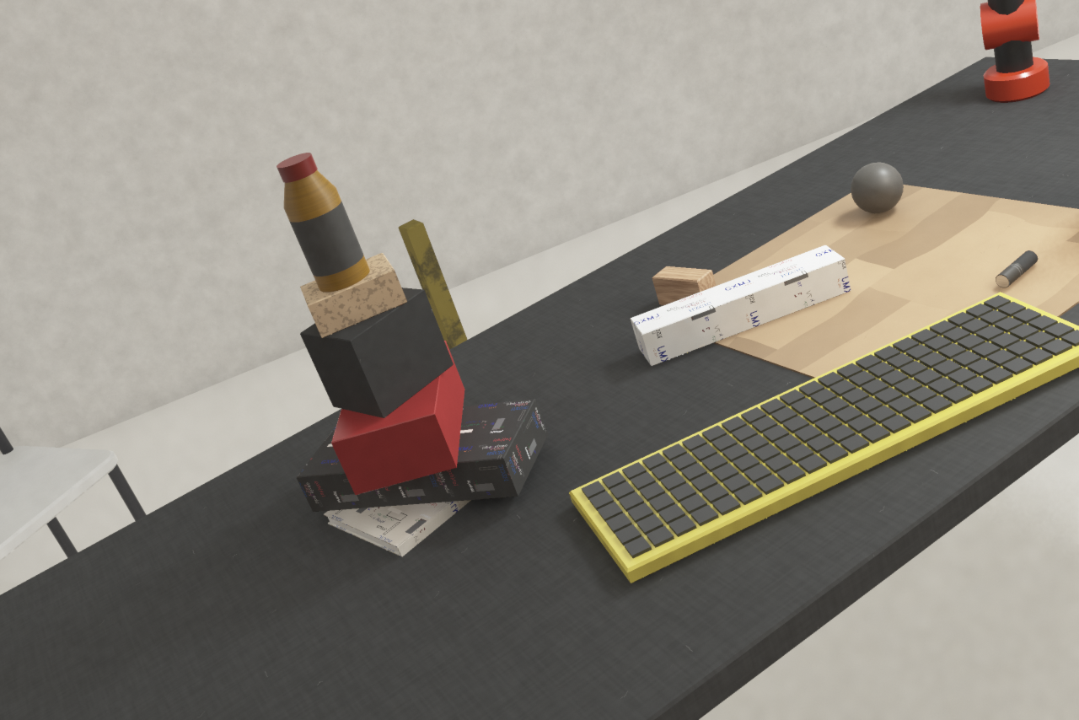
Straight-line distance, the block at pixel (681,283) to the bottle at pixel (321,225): 43.2 centimetres.
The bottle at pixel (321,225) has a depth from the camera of 89.6 centimetres.
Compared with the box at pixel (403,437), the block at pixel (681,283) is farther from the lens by 24.7 centimetres.
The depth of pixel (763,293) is 109.4 centimetres.
